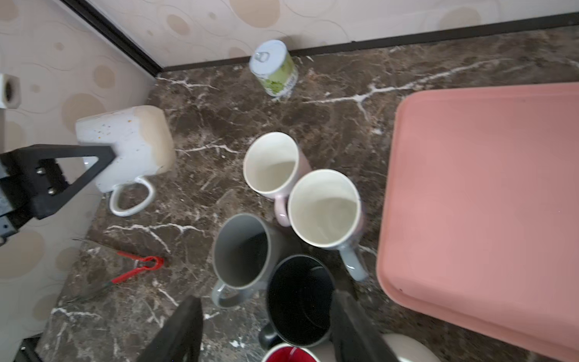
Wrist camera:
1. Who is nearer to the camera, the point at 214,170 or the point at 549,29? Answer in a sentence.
I'd say the point at 549,29.
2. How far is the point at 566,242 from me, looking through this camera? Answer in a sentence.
I'd say 28.8 centimeters.
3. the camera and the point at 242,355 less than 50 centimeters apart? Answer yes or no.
Yes
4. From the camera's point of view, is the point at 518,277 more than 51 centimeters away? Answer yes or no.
No
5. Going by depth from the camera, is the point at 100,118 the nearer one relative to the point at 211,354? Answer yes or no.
Yes
